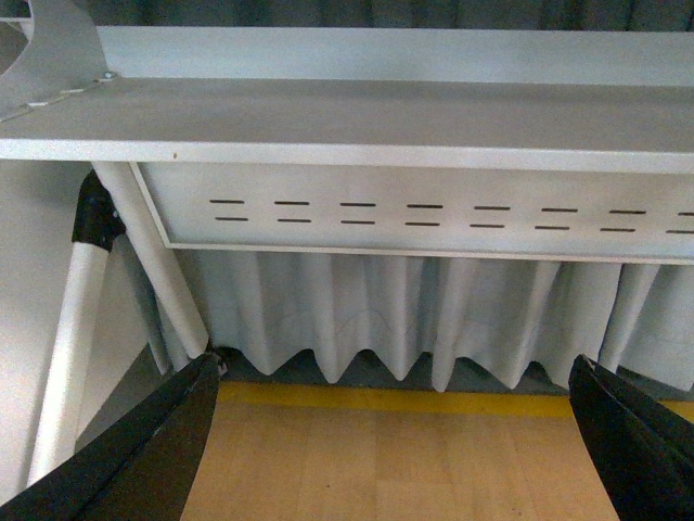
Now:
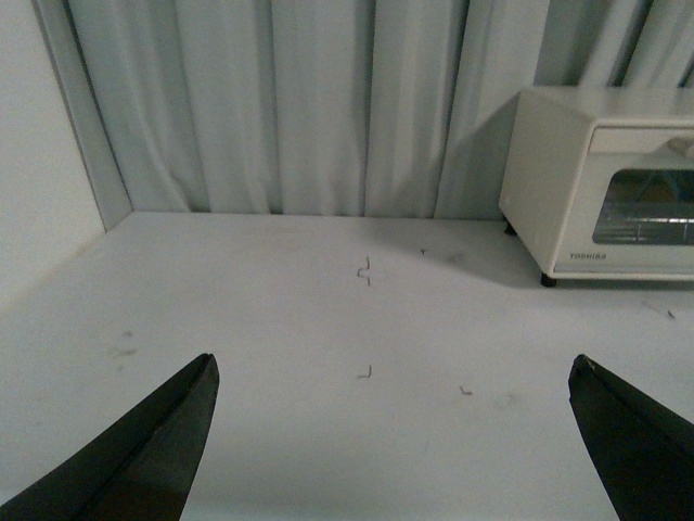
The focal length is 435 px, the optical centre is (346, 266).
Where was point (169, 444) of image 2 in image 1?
on the gripper
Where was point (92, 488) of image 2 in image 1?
on the gripper
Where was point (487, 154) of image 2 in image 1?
hidden
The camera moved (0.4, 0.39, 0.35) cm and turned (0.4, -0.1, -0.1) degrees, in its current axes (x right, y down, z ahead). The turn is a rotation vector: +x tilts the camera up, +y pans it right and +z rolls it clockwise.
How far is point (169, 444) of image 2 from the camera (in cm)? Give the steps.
In image 1: it moves with the camera, so can't triangulate
Depth by eye ≈ 7.8 cm
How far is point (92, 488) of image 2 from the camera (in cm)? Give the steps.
In image 1: it moves with the camera, so can't triangulate
Depth by eye ≈ 6.2 cm
